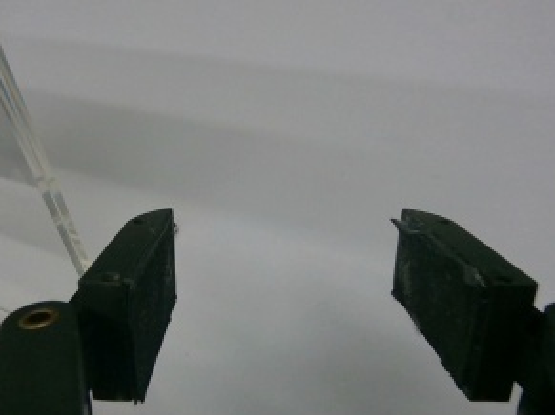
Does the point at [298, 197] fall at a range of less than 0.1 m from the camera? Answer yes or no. no
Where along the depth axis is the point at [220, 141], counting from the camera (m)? about 0.249 m
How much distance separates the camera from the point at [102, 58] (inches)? about 12.9 in
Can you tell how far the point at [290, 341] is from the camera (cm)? about 16.6 cm
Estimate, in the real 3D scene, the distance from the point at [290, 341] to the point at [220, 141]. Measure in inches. about 5.2 in
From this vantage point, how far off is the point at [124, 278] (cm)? about 6.9 cm
